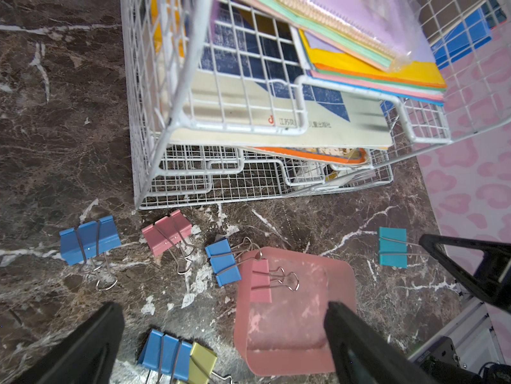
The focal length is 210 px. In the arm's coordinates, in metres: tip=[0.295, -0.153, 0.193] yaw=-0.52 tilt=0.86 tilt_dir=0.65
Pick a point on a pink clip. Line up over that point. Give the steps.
Pink clip: at (174, 223)
Going straight down, the gripper lands at: (161, 283)
Offset right in the image ≈ 0.006 m
Offset up in the image ≈ 0.062 m
Image right, in the arm's axes = (cos(yaw), sin(yaw)) = (cos(-0.52), sin(-0.52)) = (0.868, -0.497)
Image up, in the arm's axes = (-sin(yaw), cos(yaw)) = (0.497, 0.868)
Move = offset right * image right + offset up * image up = 0.006 * (0.868, -0.497) + 0.062 * (0.497, 0.868) = (0.036, 0.051) m
Target = tip + move = (0.295, -0.153) + (0.036, 0.051) = (0.331, -0.102) m
Distance to move = sqrt(0.036^2 + 0.051^2) = 0.062 m
Lined up before the move (within 0.02 m)? 0.062 >= 0.02, so no
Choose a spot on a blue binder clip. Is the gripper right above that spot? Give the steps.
Blue binder clip: at (219, 251)
Going straight down, the gripper lands at: (161, 283)
Offset right in the image ≈ 0.068 m
Offset up in the image ≈ 0.034 m
Image right, in the arm's axes = (cos(yaw), sin(yaw)) = (cos(-0.52), sin(-0.52)) = (0.868, -0.497)
Image up, in the arm's axes = (-sin(yaw), cos(yaw)) = (0.497, 0.868)
Move = offset right * image right + offset up * image up = 0.068 * (0.868, -0.497) + 0.034 * (0.497, 0.868) = (0.076, -0.004) m
Target = tip + move = (0.295, -0.153) + (0.076, -0.004) = (0.371, -0.157) m
Distance to move = sqrt(0.076^2 + (-0.004)^2) = 0.076 m
Lined up (within 0.02 m)? 0.076 >= 0.02, so no
